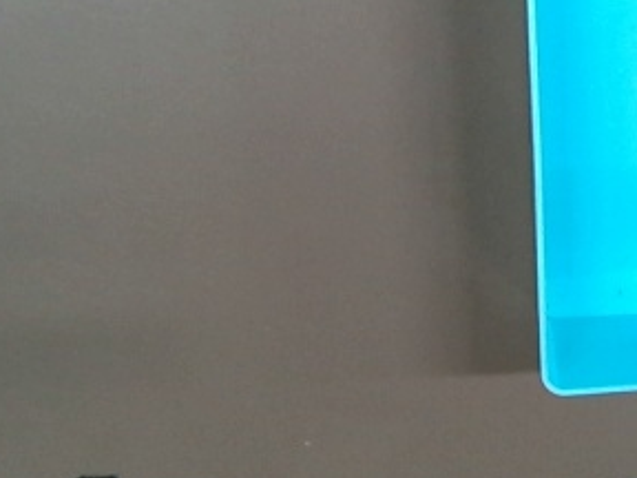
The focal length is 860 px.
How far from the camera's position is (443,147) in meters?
0.59

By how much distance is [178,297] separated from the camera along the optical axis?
0.64 m

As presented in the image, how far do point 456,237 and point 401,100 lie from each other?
105mm

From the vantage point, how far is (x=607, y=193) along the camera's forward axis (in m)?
0.58

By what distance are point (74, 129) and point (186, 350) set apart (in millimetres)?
178

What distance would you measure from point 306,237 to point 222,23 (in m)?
0.16

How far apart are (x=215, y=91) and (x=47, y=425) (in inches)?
11.36

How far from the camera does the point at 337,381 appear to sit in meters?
0.65

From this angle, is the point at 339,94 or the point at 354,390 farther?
the point at 354,390

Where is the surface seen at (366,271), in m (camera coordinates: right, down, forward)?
(0.035, 0.023, 0.619)

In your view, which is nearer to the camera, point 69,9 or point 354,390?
point 69,9

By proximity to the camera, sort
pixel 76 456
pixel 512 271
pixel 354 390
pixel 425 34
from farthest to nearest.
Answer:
pixel 76 456
pixel 354 390
pixel 512 271
pixel 425 34

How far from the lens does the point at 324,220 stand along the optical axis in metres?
0.61

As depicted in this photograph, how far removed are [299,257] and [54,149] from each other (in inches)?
7.33

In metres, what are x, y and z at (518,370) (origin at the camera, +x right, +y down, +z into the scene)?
(0.148, 0.097, 0.626)

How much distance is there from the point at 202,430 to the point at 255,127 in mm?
236

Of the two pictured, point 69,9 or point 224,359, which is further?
point 224,359

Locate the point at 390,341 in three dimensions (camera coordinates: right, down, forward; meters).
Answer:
(0.054, 0.075, 0.632)

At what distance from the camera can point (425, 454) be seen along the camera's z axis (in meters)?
0.65

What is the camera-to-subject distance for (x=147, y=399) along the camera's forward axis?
0.67 metres

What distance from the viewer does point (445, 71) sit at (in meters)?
0.57

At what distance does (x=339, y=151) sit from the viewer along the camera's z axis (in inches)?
23.52

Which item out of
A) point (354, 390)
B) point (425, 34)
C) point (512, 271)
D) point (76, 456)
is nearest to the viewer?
point (425, 34)
